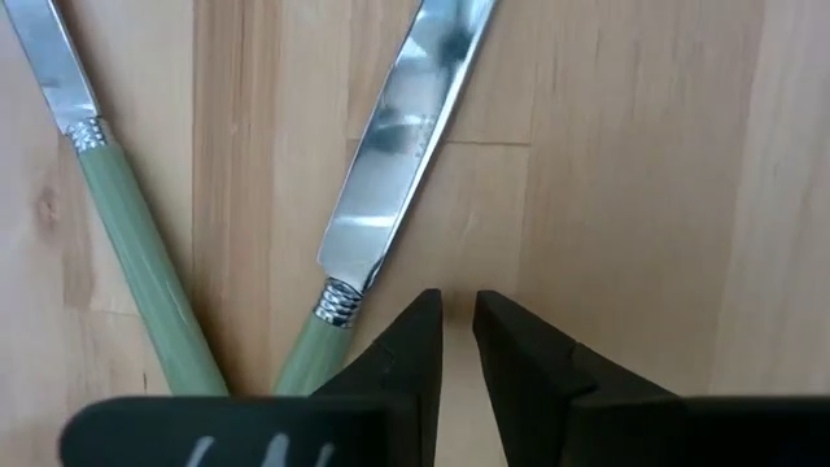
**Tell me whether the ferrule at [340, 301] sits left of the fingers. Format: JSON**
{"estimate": true}

